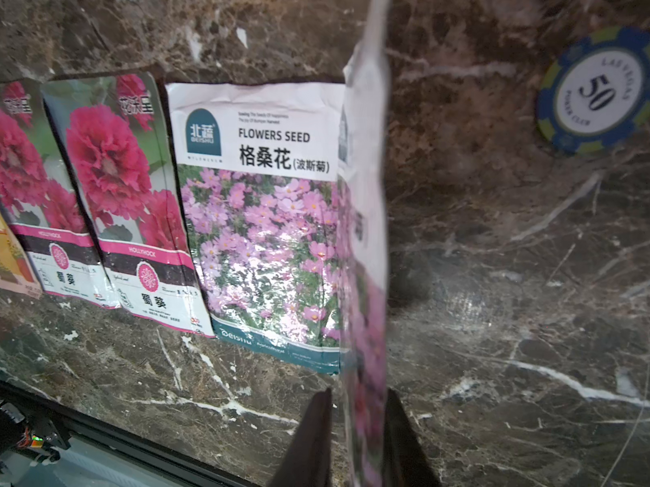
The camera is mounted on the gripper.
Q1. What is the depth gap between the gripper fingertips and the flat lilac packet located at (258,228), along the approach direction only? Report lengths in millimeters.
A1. Approx. 94 mm.

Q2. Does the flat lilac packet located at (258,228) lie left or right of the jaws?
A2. Left.

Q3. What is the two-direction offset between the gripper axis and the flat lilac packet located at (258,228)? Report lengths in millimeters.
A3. 58 mm left, 24 mm up.

